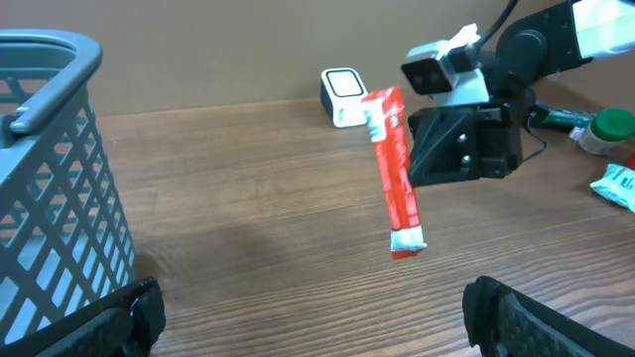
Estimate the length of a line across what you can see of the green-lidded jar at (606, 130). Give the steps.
Physical size ≈ 6.7 cm
Endpoints: (596, 116), (617, 144)
Size in pixels = √((617 − 596)² + (144 − 116)²) = 35 px
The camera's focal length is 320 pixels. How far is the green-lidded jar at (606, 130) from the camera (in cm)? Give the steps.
Depth = focal length × physical size ÷ size in pixels = 320 × 6.7 ÷ 35 = 61.3 cm
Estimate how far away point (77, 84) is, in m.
0.222
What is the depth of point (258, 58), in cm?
70.7
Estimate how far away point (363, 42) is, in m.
0.753
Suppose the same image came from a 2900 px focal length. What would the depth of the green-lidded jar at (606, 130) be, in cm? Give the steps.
Depth = focal length × physical size ÷ size in pixels = 2900 × 6.7 ÷ 35 = 555.1 cm
